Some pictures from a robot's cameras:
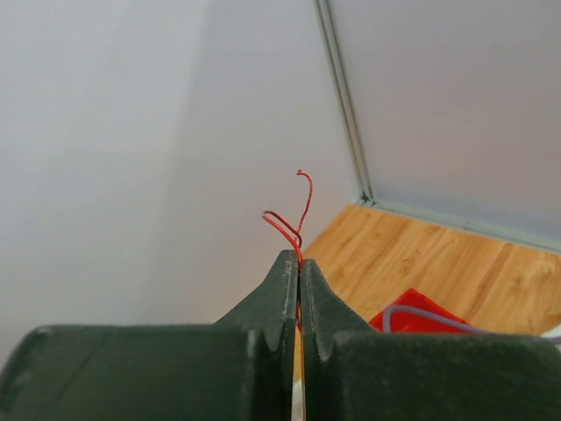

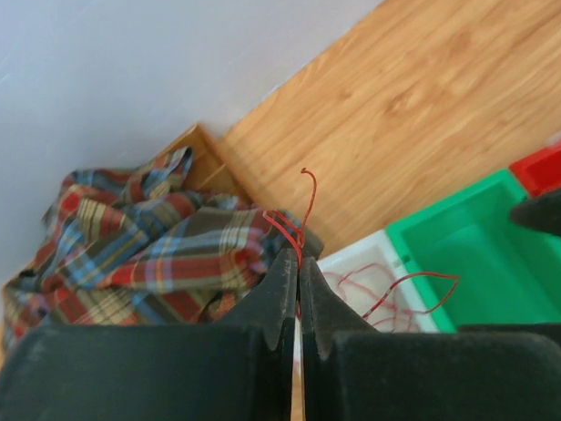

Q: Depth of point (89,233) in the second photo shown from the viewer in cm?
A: 37 cm.
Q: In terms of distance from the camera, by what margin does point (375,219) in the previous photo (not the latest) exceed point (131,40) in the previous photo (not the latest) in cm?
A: 43 cm.
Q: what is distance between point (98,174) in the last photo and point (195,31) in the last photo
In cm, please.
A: 20 cm.
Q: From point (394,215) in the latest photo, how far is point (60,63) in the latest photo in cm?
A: 38 cm.
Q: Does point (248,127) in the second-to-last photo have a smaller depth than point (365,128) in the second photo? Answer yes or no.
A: No.
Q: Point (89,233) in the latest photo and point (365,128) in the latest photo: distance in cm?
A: 33 cm.
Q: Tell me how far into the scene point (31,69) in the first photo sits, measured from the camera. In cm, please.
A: 56 cm.
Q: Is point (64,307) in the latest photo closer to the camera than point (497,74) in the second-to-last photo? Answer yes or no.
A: Yes.
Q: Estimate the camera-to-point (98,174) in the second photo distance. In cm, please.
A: 47 cm.
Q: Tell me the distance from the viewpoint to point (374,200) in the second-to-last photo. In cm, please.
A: 118 cm.
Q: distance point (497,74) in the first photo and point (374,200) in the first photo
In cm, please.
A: 52 cm.
